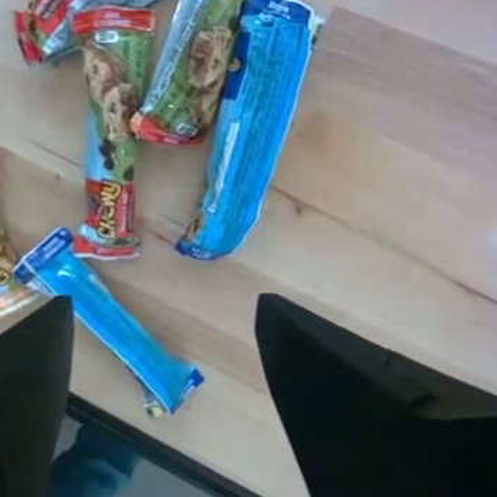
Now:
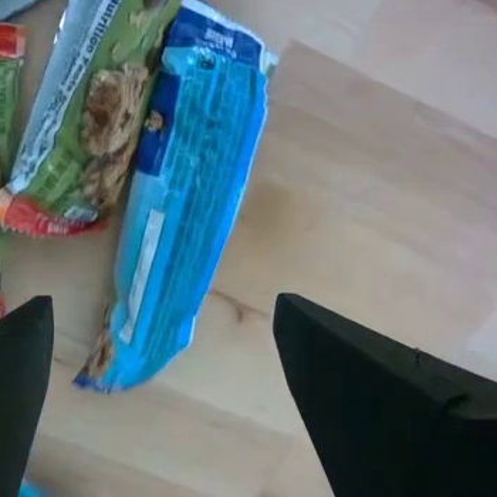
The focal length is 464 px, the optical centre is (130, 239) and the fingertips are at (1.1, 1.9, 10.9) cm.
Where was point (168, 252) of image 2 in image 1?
[241, 151]
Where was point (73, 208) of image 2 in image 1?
[181, 124]
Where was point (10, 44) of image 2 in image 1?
[146, 22]
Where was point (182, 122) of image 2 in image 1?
[252, 63]
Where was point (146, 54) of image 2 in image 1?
[230, 20]
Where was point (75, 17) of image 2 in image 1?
[186, 1]
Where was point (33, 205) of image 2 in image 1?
[156, 122]
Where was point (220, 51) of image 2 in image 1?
[278, 16]
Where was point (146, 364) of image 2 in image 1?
[226, 231]
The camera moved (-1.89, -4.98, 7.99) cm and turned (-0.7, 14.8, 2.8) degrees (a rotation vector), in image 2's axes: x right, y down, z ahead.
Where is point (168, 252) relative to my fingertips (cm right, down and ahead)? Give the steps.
Same point in image 1: (241, 151)
Lens distortion: small
Without the rotation = (241, 151) rotated by (0.7, -14.8, -2.8) degrees = (115, 145)
Disparity in y = 145 - 252 = -107 px
Pixels from centre = 145 - 239 = -94 px
Depth = (focal length · move down - pixels from centre · move ahead) / disparity = (464 · (-4.98) - (-94) · 7.99) / (-107) = (-2310.72 - (-751.06)) / (-107) = -1559.66 / (-107) = 14.6 cm
Right of the camera = (x - centre x) · depth / focal length = (168 - 130) · 14.6 / 464 = 1.2 cm
Down from the camera = (y - centre y) · depth / focal length = (252 - 239) · 14.6 / 464 = 0.4 cm
Offset = (right, down, depth) - fingertips = (1.2, 0.4, 14.6) - (1.1, 1.9, 10.9) = (0.1, -1.5, 3.7) cm
Between the fingers? no
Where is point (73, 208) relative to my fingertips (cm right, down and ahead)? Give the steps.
Same point in image 1: (181, 124)
Lens distortion: small
Without the rotation = (181, 124) rotated by (0.7, -14.8, -2.8) degrees = (55, 118)
Disparity in y = 118 - 208 = -90 px
Pixels from centre = 118 - 239 = -121 px
Depth = (focal length · move down - pixels from centre · move ahead) / disparity = (464 · (-4.98) - (-121) · 7.99) / (-90) = (-2310.72 - (-966.79)) / (-90) = -1343.93 / (-90) = 14.9 cm
Right of the camera = (x - centre x) · depth / focal length = (73 - 130) · 14.9 / 464 = -1.8 cm
Down from the camera = (y - centre y) · depth / focal length = (208 - 239) · 14.9 / 464 = -1.0 cm
Offset = (right, down, depth) - fingertips = (-1.8, -1.0, 14.9) - (1.1, 1.9, 10.9) = (-2.9, -2.9, 4.0) cm
Between the fingers? no
